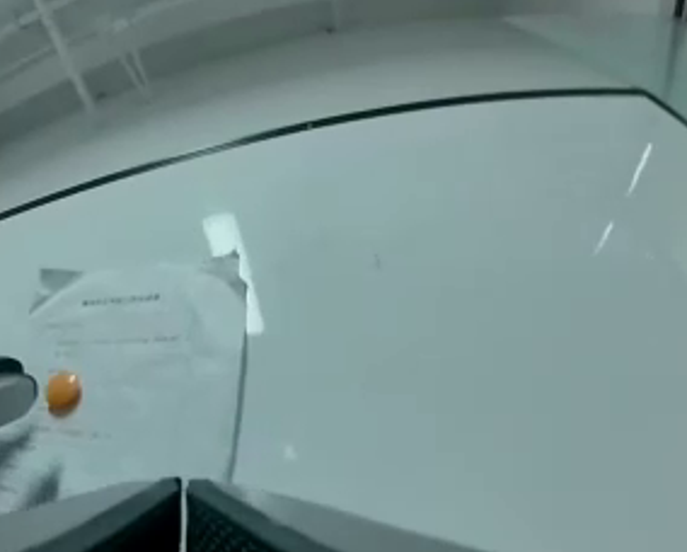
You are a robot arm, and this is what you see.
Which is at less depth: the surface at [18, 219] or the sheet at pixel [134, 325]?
the sheet at pixel [134, 325]
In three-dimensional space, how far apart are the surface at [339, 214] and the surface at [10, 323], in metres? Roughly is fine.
0.33 m
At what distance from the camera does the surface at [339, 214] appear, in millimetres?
329 mm
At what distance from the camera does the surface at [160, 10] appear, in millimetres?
1378 mm
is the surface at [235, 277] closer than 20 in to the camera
yes
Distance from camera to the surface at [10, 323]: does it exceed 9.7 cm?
yes
